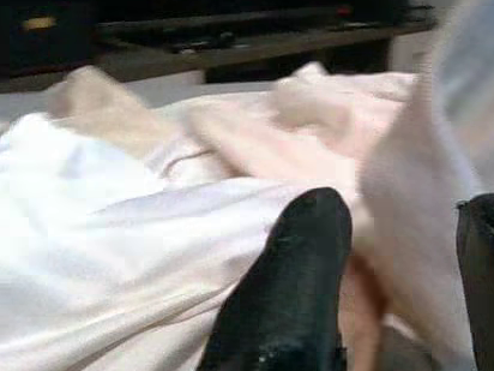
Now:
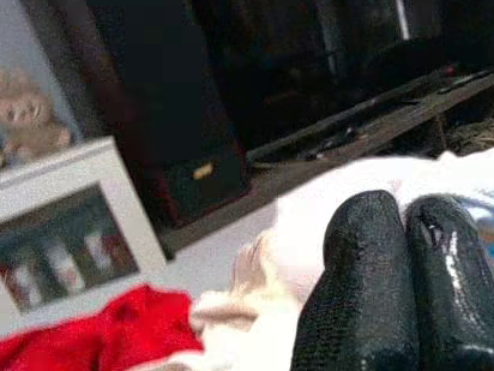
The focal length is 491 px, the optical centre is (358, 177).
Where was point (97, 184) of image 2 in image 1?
out of view
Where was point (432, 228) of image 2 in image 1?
on the gripper
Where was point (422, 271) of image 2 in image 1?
on the gripper
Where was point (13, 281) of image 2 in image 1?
out of view
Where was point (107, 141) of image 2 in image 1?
out of view
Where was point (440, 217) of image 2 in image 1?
on the gripper
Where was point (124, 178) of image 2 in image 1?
out of view
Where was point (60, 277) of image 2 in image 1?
out of view
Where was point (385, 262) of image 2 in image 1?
on the gripper
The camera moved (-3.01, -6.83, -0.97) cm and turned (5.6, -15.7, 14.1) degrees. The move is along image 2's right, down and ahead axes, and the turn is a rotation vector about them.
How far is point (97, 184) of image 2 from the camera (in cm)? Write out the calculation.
In image 1: out of view, so can't triangulate
Depth by eye ≈ 106.6 cm
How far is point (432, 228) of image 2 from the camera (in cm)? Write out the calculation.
In image 1: it moves with the camera, so can't triangulate
Depth by eye ≈ 7.8 cm
